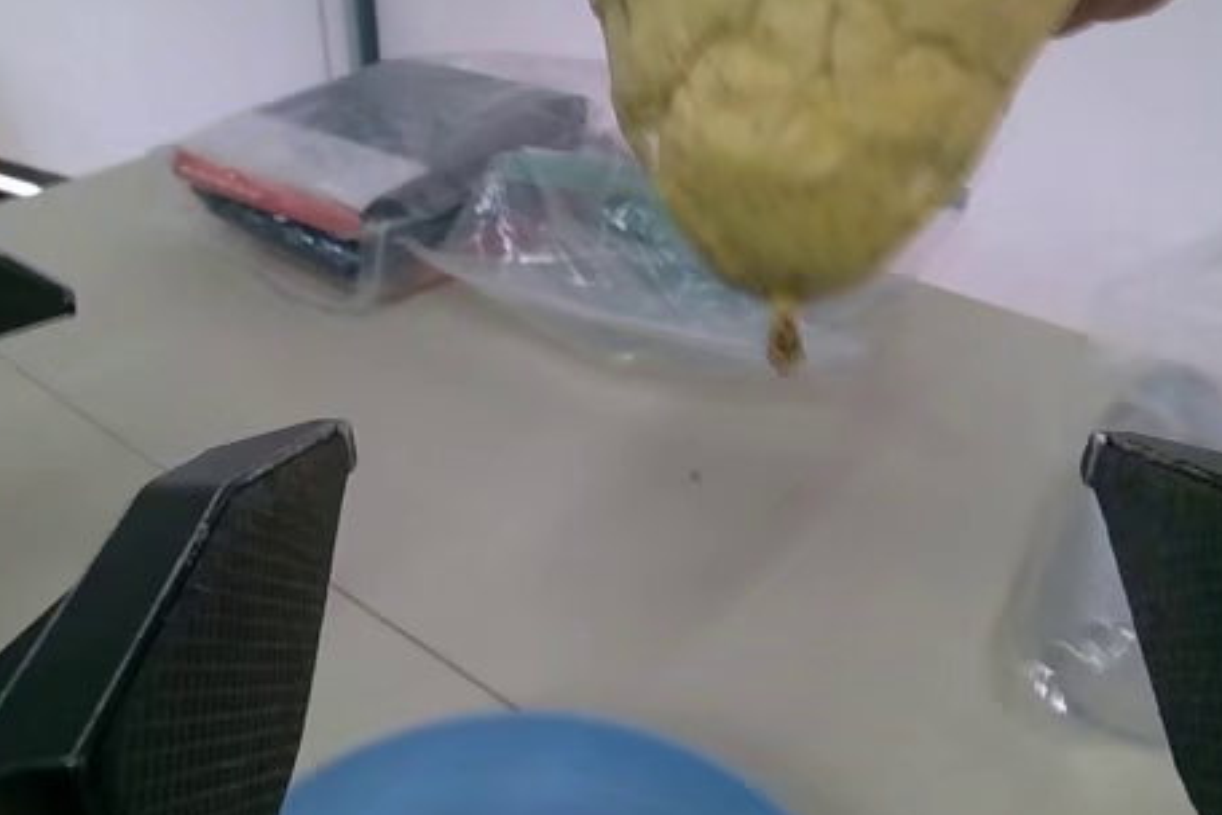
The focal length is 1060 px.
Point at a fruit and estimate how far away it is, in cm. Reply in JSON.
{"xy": [845, 12], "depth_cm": 11.9}
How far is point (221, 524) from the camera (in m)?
0.073
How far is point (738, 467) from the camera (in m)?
0.483
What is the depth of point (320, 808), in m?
0.311
